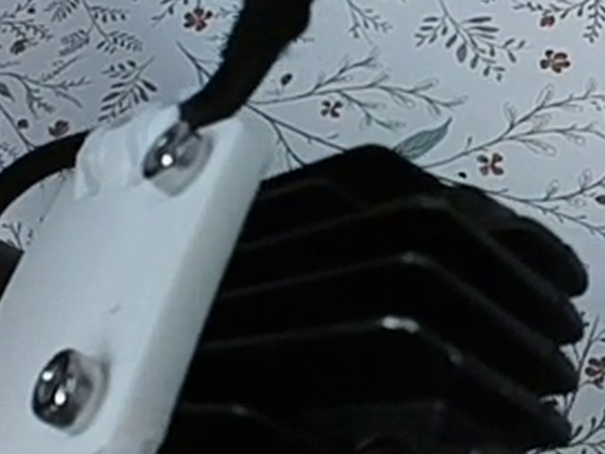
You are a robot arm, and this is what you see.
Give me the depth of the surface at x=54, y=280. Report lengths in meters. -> 0.082 meters
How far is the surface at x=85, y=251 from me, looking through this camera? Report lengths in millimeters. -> 80 millimeters
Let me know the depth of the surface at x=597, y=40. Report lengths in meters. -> 0.391 meters
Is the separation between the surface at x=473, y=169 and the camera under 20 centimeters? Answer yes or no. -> no
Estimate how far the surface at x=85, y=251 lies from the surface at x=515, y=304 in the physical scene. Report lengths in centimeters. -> 4.5 centimeters
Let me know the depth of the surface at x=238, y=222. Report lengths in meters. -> 0.068 meters
